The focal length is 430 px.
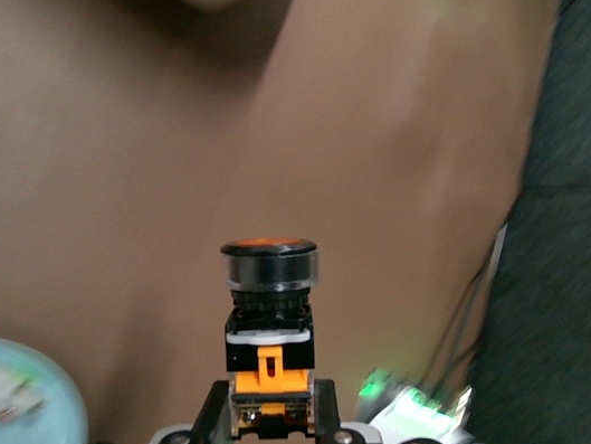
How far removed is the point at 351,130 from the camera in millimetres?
548

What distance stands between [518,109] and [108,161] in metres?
0.749

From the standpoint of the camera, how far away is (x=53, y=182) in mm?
347

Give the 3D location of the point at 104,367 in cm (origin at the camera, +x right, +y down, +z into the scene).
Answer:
(-16.6, 12.7, 37.1)

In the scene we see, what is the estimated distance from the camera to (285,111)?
0.486 metres

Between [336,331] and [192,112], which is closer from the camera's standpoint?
[192,112]

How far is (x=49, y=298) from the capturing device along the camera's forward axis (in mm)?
346

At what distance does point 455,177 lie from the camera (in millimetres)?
692

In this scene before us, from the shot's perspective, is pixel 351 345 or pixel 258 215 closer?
pixel 258 215

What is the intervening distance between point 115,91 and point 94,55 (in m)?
0.031

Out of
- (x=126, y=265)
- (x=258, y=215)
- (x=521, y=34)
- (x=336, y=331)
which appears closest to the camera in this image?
(x=126, y=265)

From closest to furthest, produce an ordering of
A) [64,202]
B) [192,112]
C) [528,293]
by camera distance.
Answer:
1. [64,202]
2. [192,112]
3. [528,293]

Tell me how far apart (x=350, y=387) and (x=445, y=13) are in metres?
0.563

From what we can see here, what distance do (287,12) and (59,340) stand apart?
398 mm

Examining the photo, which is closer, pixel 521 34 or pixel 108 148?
pixel 108 148

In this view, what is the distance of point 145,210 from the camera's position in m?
0.393

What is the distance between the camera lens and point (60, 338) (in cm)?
35.1

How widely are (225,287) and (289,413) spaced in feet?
1.014

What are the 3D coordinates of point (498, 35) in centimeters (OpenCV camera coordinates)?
(35.6, -32.6, 76.2)

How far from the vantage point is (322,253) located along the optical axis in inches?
20.58

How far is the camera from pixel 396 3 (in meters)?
0.594

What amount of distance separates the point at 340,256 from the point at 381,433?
0.790 feet

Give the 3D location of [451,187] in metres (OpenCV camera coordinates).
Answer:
(0.248, -0.055, 0.686)
